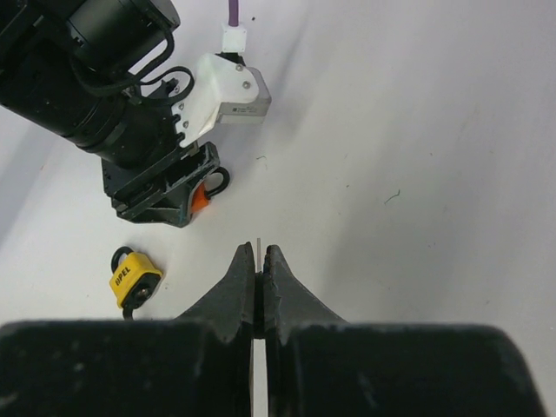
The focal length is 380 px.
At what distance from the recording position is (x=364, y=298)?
30.6 centimetres

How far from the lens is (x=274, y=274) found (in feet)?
0.35

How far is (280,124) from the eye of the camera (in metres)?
0.39

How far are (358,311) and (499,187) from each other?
14.7 cm

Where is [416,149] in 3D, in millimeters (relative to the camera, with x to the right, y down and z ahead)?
(120, -51, 330)

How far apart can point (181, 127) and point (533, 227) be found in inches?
10.68

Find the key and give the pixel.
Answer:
(258,241)

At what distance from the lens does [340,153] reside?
35.4 cm

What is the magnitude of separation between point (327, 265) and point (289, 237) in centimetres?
4.4

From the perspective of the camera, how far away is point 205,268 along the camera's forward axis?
36.6 cm

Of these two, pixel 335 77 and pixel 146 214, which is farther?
pixel 335 77

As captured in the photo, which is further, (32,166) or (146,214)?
(32,166)

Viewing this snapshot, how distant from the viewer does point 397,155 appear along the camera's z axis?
33.4cm

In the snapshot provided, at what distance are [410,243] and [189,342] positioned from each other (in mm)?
298

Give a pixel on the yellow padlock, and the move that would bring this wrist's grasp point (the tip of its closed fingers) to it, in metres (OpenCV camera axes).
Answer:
(133, 279), offset (-0.132, 0.051, 0.206)

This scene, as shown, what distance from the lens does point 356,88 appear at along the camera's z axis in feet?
1.21

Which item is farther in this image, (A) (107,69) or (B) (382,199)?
(B) (382,199)

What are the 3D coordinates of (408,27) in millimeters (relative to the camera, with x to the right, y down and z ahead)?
(128, -177, 370)

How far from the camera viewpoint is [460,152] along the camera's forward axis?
31.6 cm
